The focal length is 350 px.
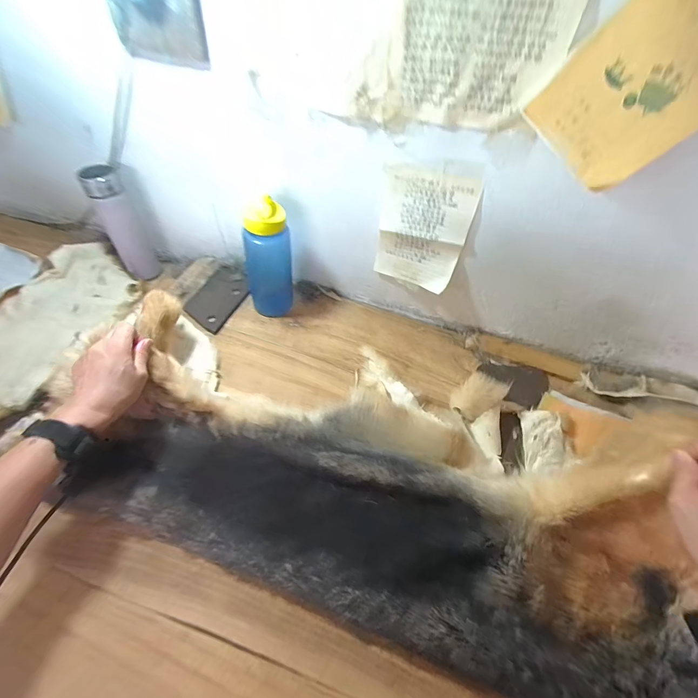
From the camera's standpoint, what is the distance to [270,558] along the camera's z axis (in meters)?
0.426

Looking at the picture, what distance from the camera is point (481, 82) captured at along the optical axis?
39.5 centimetres

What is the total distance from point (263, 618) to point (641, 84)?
0.684m

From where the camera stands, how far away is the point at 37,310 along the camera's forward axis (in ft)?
2.320

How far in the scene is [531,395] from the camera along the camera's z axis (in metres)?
0.639

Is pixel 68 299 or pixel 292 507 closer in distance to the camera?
pixel 292 507

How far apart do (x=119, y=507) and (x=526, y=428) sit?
0.602m

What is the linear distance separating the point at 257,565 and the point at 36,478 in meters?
0.251

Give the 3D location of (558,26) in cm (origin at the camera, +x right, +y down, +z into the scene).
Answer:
(20.8, -32.0, 34.3)

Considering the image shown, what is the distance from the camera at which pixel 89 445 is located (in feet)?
1.280

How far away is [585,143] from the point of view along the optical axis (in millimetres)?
374

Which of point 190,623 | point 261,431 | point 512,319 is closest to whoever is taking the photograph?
point 190,623

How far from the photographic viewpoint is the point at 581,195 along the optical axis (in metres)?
0.456

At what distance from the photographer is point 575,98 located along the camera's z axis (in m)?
0.355

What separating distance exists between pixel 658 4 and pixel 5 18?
1.044m

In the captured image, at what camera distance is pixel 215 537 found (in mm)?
438

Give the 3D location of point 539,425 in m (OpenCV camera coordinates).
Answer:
(0.313, 0.125, 0.567)

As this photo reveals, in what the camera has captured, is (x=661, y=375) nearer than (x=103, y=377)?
No

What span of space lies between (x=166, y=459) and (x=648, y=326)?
769mm

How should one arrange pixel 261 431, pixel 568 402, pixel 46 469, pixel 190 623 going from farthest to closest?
pixel 568 402 → pixel 261 431 → pixel 190 623 → pixel 46 469

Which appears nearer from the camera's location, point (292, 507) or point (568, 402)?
point (292, 507)

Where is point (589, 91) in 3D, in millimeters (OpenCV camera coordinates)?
(241, -259, 347)

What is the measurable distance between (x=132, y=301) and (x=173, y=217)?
8.53 inches
